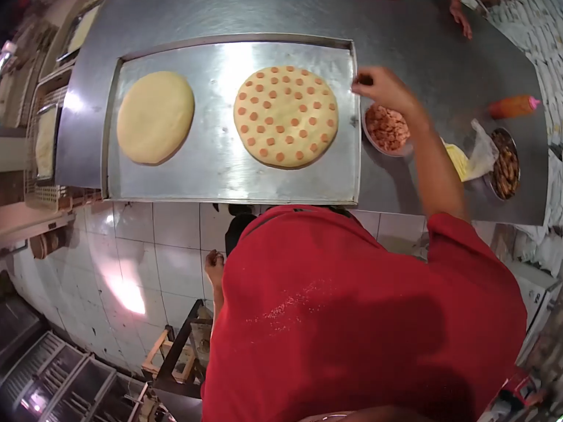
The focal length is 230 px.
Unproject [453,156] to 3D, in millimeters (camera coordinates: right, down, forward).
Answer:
(500, -156, 504)

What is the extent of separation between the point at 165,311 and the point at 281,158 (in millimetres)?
1738

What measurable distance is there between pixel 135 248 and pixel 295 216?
63.13 inches

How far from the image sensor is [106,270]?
1514 millimetres

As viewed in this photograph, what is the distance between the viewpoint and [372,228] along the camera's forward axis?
1.429 meters

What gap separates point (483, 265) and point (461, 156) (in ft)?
1.741

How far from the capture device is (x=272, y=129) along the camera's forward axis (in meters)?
0.478

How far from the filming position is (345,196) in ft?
1.758

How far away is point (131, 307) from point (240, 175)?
6.266ft

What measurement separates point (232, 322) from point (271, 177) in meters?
0.360

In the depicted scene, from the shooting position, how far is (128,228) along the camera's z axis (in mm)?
1424

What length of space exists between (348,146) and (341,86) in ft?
0.530

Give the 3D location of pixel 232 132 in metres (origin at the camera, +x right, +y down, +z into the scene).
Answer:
(-0.123, -0.191, 0.526)

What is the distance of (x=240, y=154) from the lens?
534 millimetres

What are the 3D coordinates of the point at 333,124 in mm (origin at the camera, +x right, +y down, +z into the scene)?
(118, -200, 486)

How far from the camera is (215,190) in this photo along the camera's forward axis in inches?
21.56

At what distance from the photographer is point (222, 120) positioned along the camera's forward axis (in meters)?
0.520

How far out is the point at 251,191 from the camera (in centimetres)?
54.1
